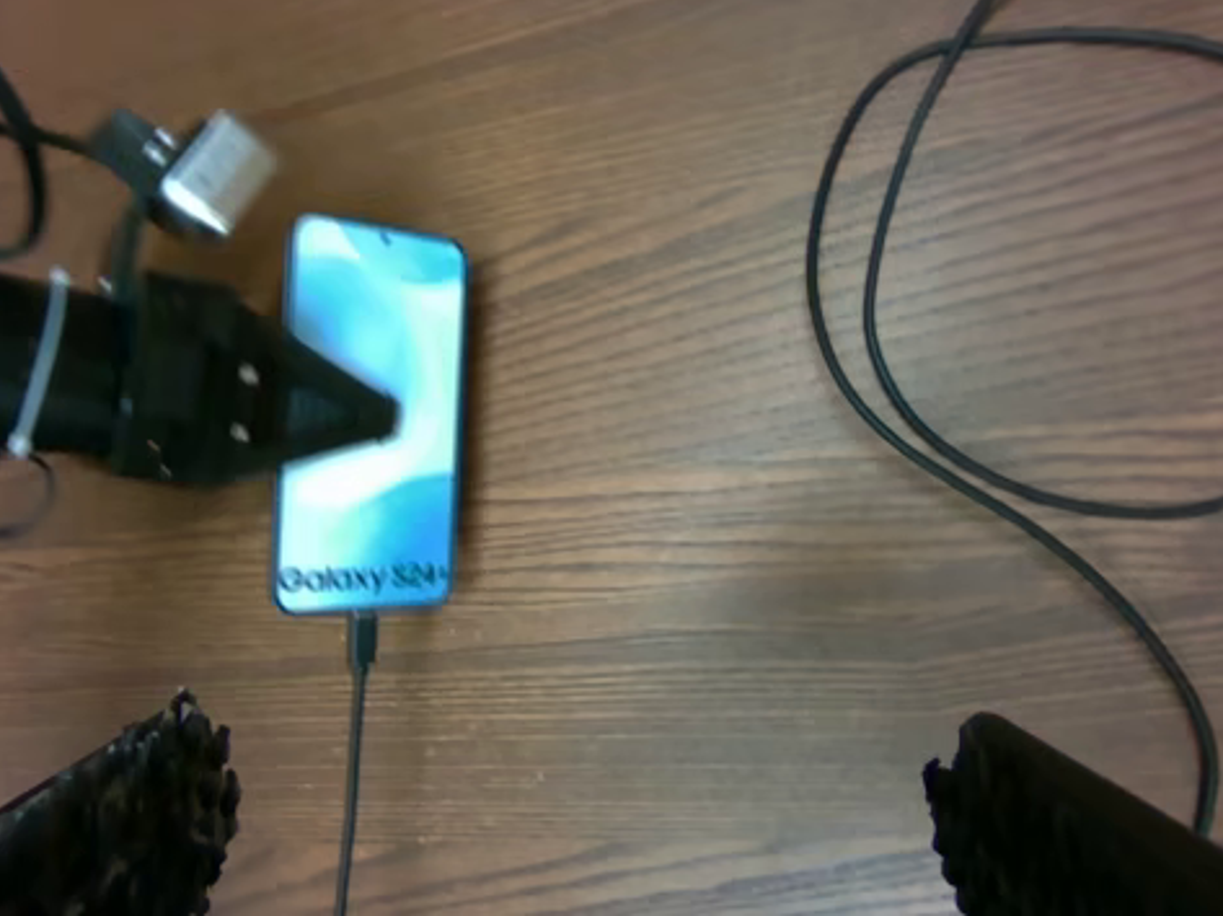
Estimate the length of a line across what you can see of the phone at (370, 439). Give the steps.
Physical span ≈ 15.2 cm
Edges: (363, 609), (379, 229)
Apparent span = sqrt((379 - 363)^2 + (609 - 229)^2) = 380 px
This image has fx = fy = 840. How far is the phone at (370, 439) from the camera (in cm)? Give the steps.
Depth = focal length * physical span / apparent span = 840 * 15.2 / 380 = 33.6 cm
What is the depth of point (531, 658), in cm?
38.7
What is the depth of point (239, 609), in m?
0.427
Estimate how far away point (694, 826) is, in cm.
36.6
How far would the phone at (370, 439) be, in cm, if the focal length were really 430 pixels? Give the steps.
Depth = focal length * physical span / apparent span = 430 * 15.2 / 380 = 17.2 cm
